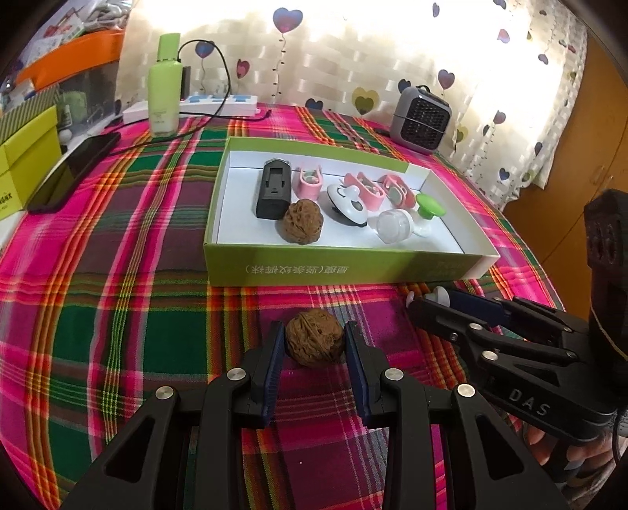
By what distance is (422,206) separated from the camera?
0.659 feet

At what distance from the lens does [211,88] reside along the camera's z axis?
1.325ft

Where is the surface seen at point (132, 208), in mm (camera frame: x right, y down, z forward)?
(-154, -50, 160)

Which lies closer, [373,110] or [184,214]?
[184,214]

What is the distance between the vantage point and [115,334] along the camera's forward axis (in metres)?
0.10

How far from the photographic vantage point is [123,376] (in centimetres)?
8.7

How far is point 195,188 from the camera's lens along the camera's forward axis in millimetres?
189

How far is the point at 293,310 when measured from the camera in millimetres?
139

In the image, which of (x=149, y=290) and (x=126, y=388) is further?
(x=149, y=290)

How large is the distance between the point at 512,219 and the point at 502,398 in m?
1.10

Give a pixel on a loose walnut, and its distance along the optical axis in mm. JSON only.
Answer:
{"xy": [314, 336], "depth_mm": 107}

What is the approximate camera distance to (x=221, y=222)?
0.17m

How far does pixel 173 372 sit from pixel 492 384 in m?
0.15

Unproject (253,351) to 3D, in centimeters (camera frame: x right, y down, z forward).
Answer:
(-2.5, 3.5, 9.3)

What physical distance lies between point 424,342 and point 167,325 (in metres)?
0.16

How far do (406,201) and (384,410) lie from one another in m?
0.22

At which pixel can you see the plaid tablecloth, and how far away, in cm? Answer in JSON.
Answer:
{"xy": [118, 314], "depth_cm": 10.6}

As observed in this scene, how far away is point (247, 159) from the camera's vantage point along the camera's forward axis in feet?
0.71

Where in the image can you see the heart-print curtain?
(353,59)

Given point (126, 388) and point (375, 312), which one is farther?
point (375, 312)

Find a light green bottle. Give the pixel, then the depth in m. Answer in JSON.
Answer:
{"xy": [165, 94], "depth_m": 0.207}
